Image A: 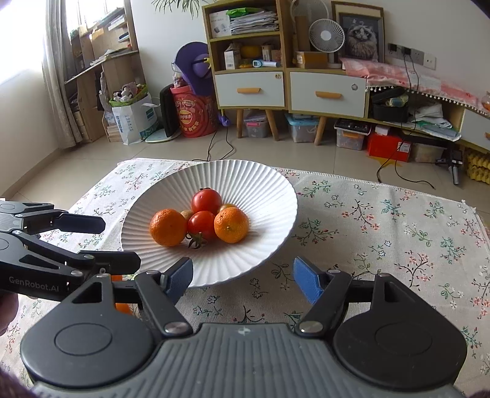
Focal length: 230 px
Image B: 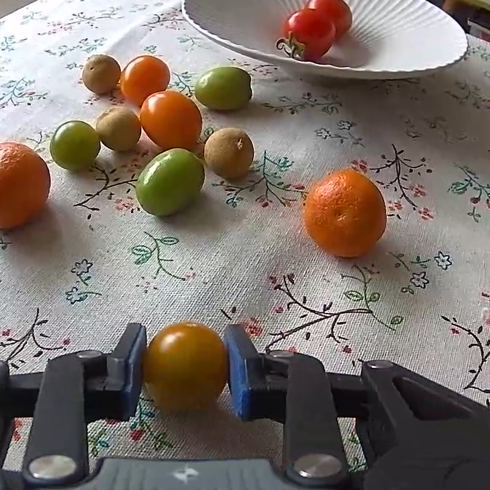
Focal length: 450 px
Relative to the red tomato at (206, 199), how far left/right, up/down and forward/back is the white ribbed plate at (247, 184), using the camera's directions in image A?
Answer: 4.9 cm to the right, 2.1 cm up, 3.1 cm forward
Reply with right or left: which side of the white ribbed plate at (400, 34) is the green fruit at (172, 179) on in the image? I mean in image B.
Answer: Left
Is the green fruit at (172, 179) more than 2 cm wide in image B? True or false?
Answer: True
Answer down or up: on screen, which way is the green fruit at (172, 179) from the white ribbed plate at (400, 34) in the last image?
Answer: Down
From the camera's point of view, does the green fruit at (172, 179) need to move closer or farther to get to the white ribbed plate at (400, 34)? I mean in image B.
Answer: Farther
